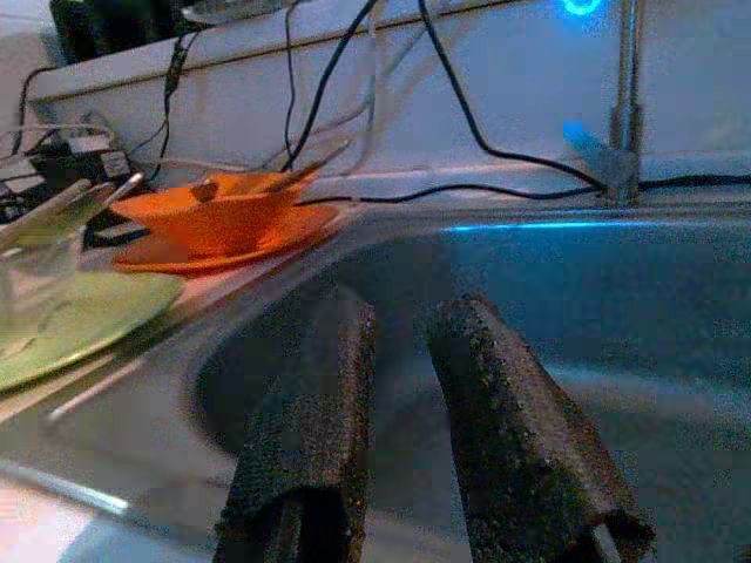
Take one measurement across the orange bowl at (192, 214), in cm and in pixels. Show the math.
Real size ≈ 15.4 cm
Endpoints: (119, 214), (281, 214)
Size in the image = 281 − 119 = 162 px
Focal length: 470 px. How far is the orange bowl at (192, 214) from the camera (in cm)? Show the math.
Depth = focal length × real size ÷ size in the image = 470 × 15.4 ÷ 162 = 44.7 cm
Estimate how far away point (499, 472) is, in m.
0.06
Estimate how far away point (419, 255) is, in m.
0.46
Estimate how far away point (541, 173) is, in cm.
48.6
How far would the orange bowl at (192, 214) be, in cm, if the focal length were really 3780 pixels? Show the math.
Depth = focal length × real size ÷ size in the image = 3780 × 15.4 ÷ 162 = 359.3 cm
